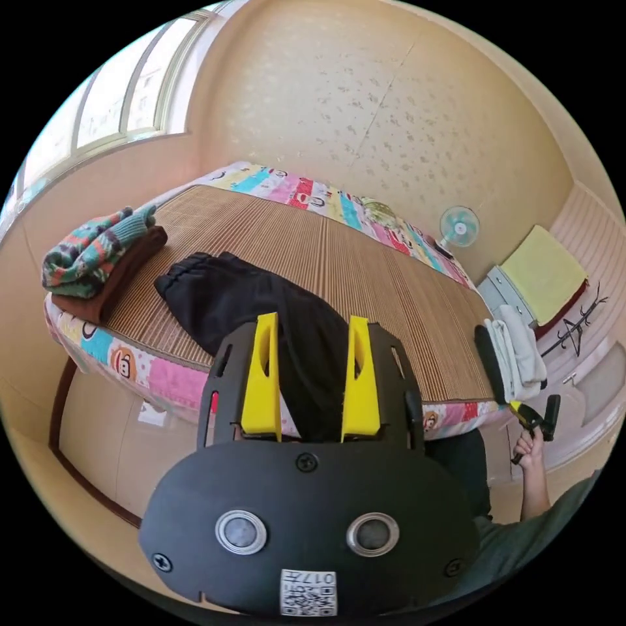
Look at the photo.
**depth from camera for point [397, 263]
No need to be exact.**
About 75 centimeters

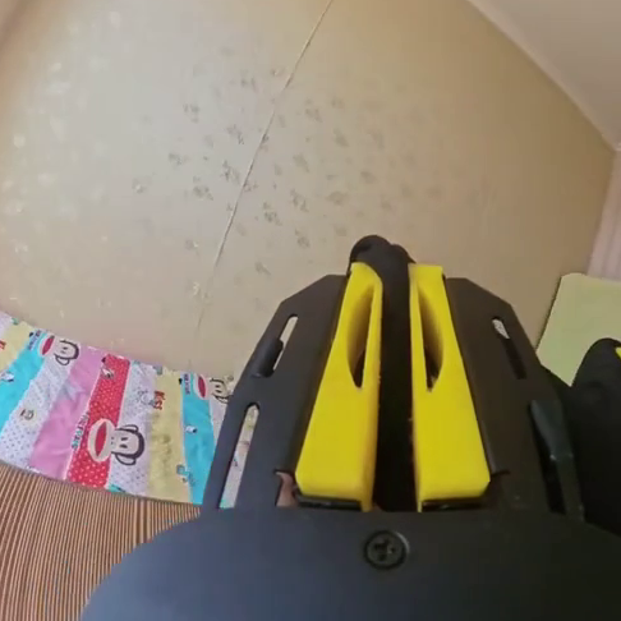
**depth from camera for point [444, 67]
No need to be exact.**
About 138 centimeters

